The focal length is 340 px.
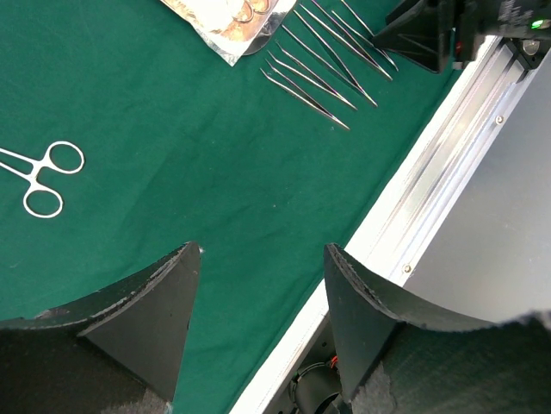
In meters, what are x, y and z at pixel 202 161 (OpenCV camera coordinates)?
(-0.071, -0.049, 0.340)

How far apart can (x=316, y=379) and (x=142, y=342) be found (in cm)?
35.7

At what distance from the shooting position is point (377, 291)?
8.9 cm

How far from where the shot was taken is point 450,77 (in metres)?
0.418

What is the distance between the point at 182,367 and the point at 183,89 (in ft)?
0.952

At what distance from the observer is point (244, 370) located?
389 mm

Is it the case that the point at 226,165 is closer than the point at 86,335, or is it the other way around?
the point at 86,335

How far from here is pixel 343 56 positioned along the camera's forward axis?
0.369 meters

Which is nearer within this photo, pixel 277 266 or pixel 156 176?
pixel 156 176

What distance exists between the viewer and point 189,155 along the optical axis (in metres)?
0.335

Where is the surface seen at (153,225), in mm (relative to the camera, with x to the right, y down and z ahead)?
(-119, 14, 334)

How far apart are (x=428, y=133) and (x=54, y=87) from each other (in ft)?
1.333

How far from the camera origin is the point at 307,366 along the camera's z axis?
0.413 meters

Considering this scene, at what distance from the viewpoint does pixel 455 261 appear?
1.562 feet

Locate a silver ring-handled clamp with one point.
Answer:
(36, 164)

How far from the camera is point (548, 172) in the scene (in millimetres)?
506

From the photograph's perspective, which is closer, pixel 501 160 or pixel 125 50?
pixel 125 50

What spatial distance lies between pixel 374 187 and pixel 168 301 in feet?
1.125
